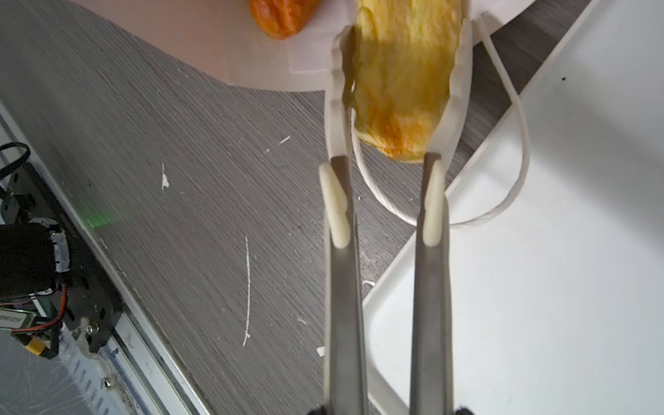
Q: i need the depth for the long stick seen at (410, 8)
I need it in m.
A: 0.177 m
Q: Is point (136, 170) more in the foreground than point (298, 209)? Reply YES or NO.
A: NO
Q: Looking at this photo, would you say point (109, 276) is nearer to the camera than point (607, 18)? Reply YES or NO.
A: NO
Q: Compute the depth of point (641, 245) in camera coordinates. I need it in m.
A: 0.162 m
